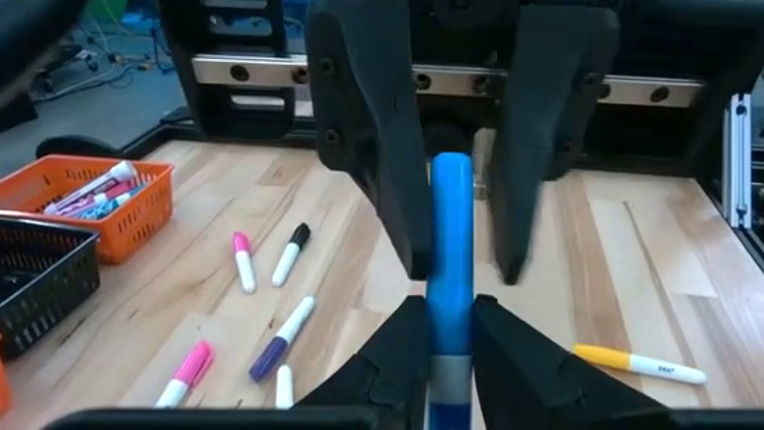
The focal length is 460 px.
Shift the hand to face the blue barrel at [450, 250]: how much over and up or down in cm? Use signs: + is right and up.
-0.1, +1.7
